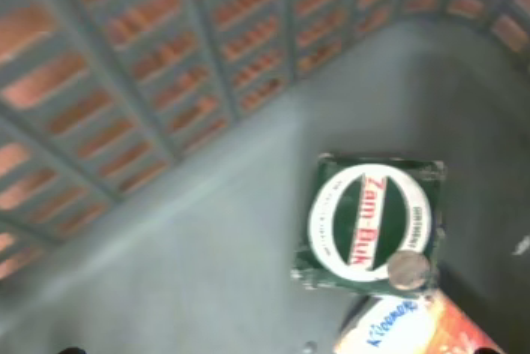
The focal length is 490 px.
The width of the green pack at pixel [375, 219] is 6.2 centimeters.
